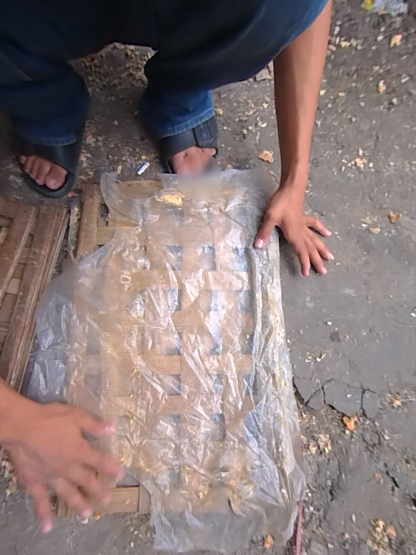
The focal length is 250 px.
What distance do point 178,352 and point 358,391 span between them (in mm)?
318

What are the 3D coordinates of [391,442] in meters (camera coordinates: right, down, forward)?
(0.305, 0.278, 0.422)

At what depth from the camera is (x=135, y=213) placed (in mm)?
447

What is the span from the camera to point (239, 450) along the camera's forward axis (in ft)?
1.20

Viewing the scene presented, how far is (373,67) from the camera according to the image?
2.086 ft

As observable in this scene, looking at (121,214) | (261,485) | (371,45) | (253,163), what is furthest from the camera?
(371,45)

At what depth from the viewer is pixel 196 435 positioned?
0.37 m

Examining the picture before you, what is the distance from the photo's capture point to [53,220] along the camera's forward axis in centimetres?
44.7

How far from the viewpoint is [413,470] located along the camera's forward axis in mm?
414

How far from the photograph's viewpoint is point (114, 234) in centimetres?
43.5

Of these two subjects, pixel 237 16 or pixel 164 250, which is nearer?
pixel 237 16

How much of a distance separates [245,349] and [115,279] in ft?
0.82

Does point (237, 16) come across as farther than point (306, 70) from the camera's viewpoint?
No

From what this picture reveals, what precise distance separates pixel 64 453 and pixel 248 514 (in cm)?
27.3

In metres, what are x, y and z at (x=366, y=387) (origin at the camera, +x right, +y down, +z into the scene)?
(0.271, 0.192, 0.439)

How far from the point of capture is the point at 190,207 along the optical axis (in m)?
0.47

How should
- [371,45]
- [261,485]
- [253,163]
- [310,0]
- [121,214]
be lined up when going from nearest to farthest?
[310,0] < [261,485] < [121,214] < [253,163] < [371,45]

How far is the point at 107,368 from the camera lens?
387 mm

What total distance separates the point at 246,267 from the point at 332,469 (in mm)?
367

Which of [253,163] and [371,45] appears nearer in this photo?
[253,163]

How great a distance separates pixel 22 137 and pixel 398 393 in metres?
0.84

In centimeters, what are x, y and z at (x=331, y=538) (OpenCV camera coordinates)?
(19.4, 41.3, 38.2)

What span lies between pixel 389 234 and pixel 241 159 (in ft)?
1.09
